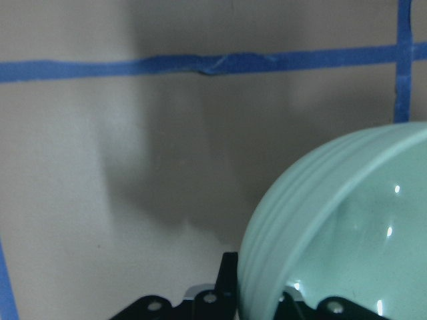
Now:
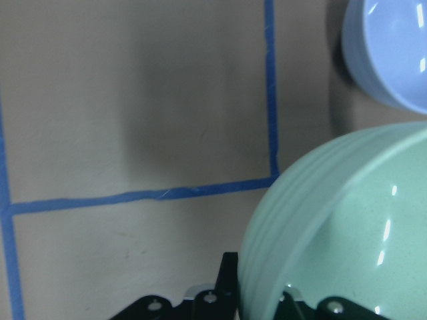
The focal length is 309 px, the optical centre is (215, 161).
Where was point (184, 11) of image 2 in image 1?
out of view
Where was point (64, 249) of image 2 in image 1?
[54, 148]
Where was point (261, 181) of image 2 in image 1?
[380, 51]
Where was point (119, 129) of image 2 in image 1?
out of view
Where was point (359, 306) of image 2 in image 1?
on the gripper
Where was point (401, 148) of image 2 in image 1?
moved
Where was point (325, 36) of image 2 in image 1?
out of view
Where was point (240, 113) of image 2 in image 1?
out of view
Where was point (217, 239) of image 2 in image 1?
[302, 147]
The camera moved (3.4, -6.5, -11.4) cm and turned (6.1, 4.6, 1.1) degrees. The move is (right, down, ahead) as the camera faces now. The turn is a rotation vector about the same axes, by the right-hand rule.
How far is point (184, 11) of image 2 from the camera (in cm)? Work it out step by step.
Same point in image 1: out of view, so can't triangulate
Depth by eye ≈ 27.4 cm
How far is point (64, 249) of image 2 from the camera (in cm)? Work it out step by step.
Same point in image 1: (54, 148)
Lens distortion: small
Corrected for the turn = (54, 148) rotated by (-6.1, -4.6, -1.1) degrees = (21, 185)
Parallax in y = 185 - 249 = -64 px
Pixels from centre = 185 - 161 = 24 px
Depth = (focal length × move down - pixels from centre × move ahead) / parallax = (309 × (-6.5) - 24 × (-11.4)) / (-64) = (-2008.5 - (-273.6)) / (-64) = -1734.9 / (-64) = 27.1 cm
